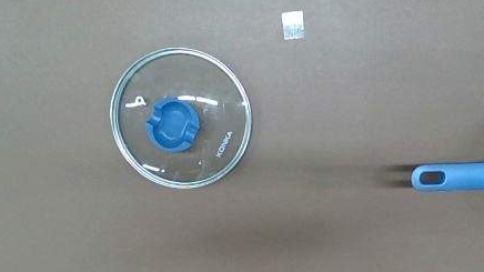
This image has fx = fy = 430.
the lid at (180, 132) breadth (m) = 0.171
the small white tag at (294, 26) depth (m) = 0.509
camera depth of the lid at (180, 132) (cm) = 48.8
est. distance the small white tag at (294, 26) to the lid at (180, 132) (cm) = 18.5
